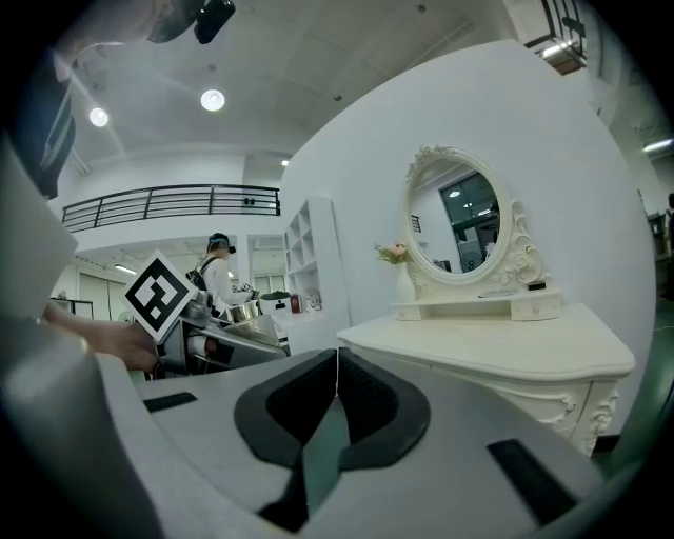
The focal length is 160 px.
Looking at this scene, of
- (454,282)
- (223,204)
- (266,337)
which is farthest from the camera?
(223,204)

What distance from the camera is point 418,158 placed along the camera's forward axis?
26.57 inches

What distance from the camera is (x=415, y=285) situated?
0.793 meters

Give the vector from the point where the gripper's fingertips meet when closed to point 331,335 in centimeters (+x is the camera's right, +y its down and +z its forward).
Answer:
(-5.2, 51.4, 120.9)

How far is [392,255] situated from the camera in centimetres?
79.5

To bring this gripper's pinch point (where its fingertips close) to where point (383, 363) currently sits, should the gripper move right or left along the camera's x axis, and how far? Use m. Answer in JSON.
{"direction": "right", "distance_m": 0.163}

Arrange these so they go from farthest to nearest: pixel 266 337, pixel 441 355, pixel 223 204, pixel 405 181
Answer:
pixel 223 204 > pixel 405 181 > pixel 441 355 > pixel 266 337

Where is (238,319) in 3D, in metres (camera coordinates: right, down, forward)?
(-0.125, 0.063, 0.177)

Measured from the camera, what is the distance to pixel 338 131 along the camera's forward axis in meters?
1.379

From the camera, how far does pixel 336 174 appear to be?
1455mm

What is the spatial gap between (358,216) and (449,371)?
1.151 meters

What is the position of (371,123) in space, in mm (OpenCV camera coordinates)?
(264, -1163, 990)

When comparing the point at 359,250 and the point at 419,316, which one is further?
the point at 359,250

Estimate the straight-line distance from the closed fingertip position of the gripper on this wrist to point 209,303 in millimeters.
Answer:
177

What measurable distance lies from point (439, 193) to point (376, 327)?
74.5 centimetres

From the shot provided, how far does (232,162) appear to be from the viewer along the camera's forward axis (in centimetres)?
340.0

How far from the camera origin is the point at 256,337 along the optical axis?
0.170 m

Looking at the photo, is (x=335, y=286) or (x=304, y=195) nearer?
(x=335, y=286)

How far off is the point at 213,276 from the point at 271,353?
1.342 m

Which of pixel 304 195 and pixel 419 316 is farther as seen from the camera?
pixel 304 195

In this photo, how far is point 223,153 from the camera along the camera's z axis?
3.279m

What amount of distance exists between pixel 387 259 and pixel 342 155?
1188 millimetres

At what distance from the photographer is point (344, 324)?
1.389 meters

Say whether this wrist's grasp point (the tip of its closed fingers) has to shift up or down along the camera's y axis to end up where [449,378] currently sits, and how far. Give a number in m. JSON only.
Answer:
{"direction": "down", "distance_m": 0.215}

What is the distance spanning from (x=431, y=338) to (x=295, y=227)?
186.6 cm

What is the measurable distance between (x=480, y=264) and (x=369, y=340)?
0.573 m

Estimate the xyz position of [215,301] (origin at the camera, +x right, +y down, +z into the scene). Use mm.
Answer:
(-973, 254, 1069)
